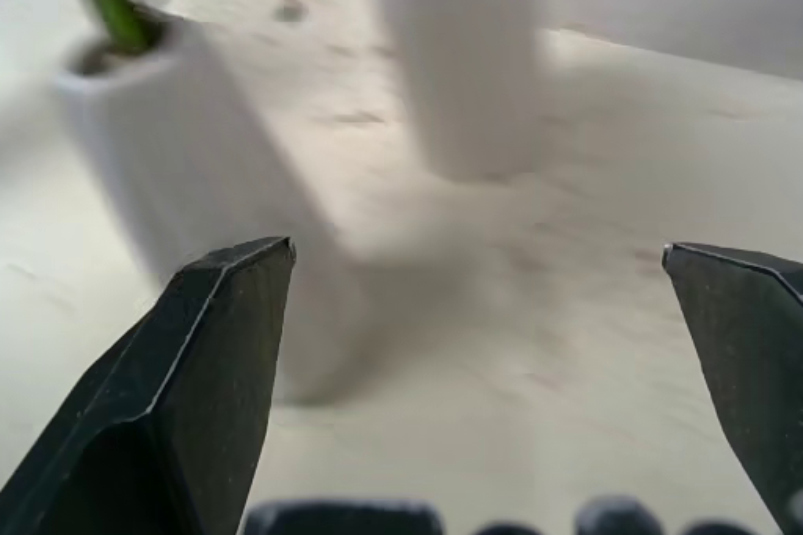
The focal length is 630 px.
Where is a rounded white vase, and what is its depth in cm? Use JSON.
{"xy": [192, 173], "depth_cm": 17.9}
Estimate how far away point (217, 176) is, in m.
0.18
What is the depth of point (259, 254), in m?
0.09
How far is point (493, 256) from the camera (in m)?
0.28
